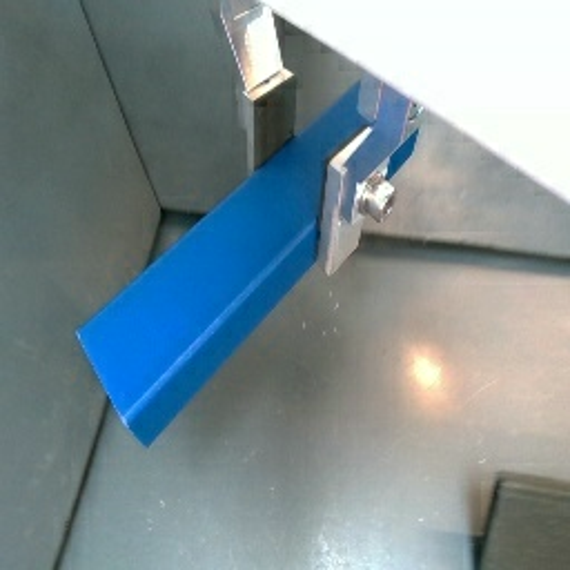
1. quick q: the spot at (401,499) farther from cam than the spot at (201,174)? (yes/no)
no
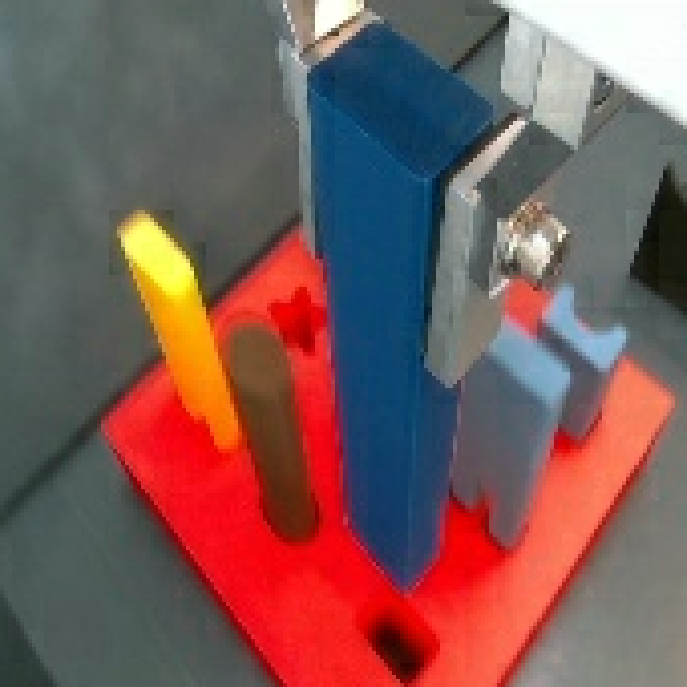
2. quick q: the spot at (292,195) farther from cam than the spot at (620,18)? (yes/no)
yes
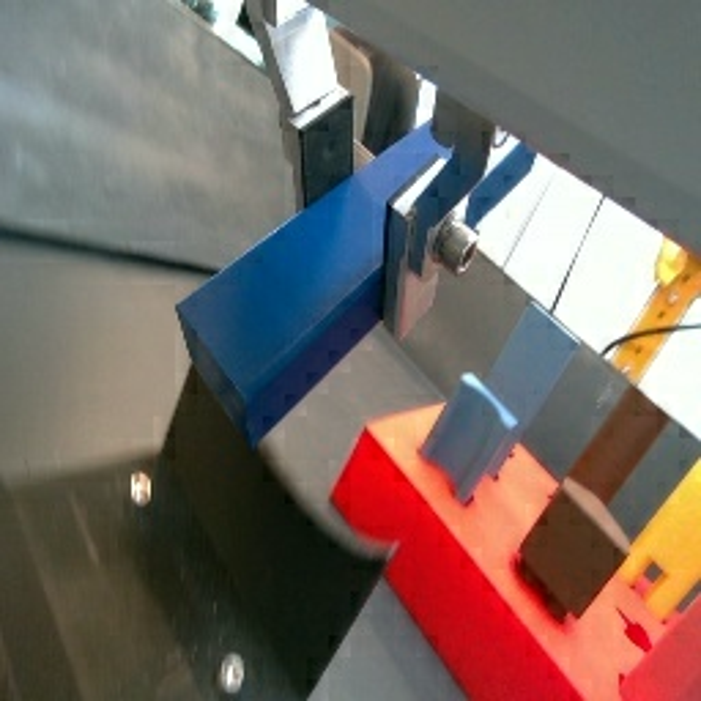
3. quick q: the spot at (127,286) farther from cam than the spot at (256,217)? (yes/no)
no
